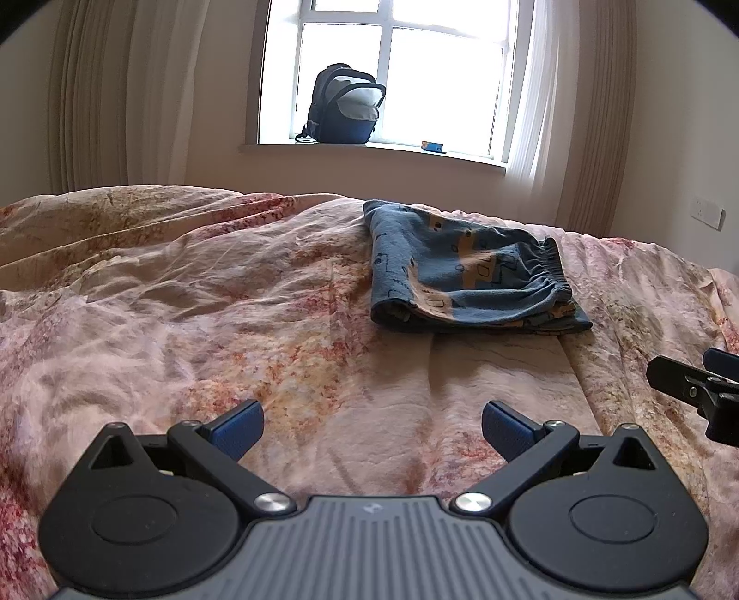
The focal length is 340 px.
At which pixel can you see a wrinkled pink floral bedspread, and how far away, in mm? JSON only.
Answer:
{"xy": [185, 323], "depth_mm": 259}

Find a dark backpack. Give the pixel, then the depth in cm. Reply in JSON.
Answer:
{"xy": [344, 106], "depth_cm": 147.6}

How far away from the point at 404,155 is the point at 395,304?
4.896ft

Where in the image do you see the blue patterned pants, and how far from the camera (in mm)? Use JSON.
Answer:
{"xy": [467, 273], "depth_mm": 322}

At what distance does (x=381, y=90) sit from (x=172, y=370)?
5.864 ft

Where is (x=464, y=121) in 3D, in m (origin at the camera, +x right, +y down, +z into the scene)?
(0.625, -1.353, 2.043)

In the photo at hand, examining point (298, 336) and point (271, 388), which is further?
point (298, 336)

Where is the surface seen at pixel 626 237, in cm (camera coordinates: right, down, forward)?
(128.6, -40.4, 137.2)

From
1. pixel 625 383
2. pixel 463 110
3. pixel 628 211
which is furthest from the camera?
pixel 463 110

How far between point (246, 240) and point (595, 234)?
178.7cm

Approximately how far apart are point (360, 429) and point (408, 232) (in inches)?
8.34

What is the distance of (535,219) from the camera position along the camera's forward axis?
60.46 inches

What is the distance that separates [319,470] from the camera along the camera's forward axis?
16.0 cm

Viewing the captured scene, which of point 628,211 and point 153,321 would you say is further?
point 628,211

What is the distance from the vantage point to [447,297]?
11.26 inches

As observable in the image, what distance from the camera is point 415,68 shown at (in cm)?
188.7

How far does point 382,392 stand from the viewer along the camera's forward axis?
0.704 ft

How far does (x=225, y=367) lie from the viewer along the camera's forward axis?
8.79 inches

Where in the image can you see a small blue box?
[433,147]

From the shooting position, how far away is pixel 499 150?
6.604 ft

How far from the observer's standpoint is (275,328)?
0.27 meters
